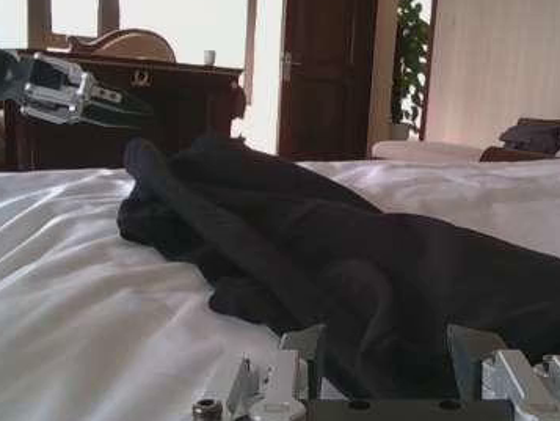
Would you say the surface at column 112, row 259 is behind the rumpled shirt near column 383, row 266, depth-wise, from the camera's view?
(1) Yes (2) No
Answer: 1
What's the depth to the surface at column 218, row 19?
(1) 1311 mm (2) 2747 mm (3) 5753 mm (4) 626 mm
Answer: 3
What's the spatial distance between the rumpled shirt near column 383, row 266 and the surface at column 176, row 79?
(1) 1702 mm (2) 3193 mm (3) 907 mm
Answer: 2
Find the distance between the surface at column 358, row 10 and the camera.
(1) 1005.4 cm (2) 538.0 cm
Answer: 2
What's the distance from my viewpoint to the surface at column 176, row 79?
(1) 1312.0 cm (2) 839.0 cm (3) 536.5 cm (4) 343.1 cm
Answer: 4
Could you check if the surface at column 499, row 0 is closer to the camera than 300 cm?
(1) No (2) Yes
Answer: 1
